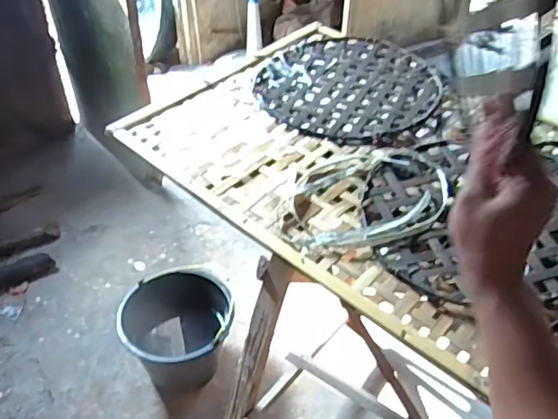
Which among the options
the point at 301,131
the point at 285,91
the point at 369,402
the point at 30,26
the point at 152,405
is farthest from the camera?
the point at 30,26

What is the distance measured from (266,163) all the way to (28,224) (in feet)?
5.18

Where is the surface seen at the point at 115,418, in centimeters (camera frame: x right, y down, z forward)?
(-47.6, 61.0, 160.4)

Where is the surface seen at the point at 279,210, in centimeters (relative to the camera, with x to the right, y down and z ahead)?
(0.1, 0.2, 91.2)

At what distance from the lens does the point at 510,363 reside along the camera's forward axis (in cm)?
38.6

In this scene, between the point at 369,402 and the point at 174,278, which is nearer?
the point at 369,402

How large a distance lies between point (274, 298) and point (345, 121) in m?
0.40

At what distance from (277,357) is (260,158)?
789 mm

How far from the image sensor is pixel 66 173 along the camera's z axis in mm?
2494

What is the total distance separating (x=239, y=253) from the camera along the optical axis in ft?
6.55

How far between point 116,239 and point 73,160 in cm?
59.8

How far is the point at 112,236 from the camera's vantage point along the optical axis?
217.6 cm

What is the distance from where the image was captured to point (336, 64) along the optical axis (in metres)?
1.26

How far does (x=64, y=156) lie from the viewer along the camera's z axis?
252.8 cm

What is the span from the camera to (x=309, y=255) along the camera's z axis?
33.24 inches

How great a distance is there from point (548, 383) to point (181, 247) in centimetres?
186.3

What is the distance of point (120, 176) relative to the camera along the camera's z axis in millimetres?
2474

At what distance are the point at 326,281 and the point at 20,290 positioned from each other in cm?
159.0

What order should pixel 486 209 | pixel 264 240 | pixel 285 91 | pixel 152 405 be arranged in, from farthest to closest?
pixel 152 405 → pixel 285 91 → pixel 264 240 → pixel 486 209

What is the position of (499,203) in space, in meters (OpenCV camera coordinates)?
(0.161, -0.004, 0.400)

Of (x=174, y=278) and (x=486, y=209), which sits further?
(x=174, y=278)

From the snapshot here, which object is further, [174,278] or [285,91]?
[174,278]

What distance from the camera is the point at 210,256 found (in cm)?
214.0
